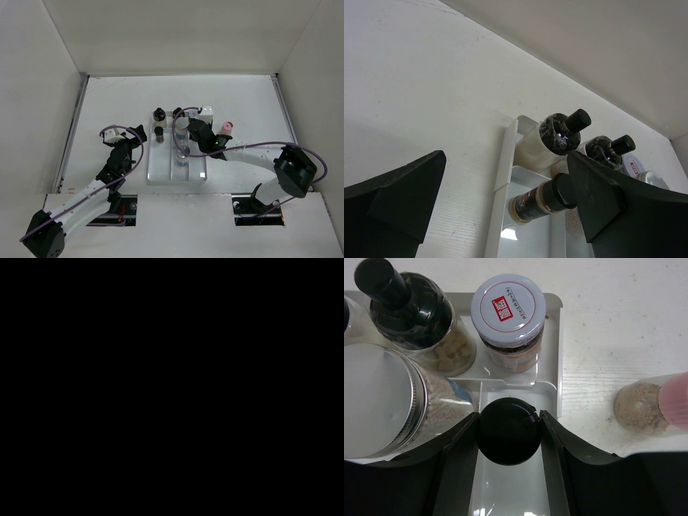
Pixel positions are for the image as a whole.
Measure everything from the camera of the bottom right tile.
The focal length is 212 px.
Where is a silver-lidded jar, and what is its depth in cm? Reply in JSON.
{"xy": [376, 403], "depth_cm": 10.1}
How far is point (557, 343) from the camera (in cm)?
25.8
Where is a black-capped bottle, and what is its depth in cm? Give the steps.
Pixel: (509, 438)
Opposite edges: (500, 464), (517, 398)
Span in the image = √((517 − 500)² + (464 − 398)²) = 68 px
Actual span ≈ 4.0 cm
Depth = focal length × actual span ÷ span in the image = 212 × 4.0 ÷ 68 = 12.5 cm
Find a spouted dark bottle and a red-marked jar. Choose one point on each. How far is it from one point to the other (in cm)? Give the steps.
Spouted dark bottle: pixel (403, 304), depth ≈ 14.6 cm
Red-marked jar: pixel (508, 309), depth ≈ 16.8 cm
Gap in the image plane ≈ 7.3 cm
Depth gap = 16.8 − 14.6 = 2.2 cm
Distance = √(gap in the image plane² + depth gap²) = √(7.3² + 2.2²) = 7.6 cm
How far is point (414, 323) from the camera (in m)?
0.155
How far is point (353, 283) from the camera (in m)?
0.295
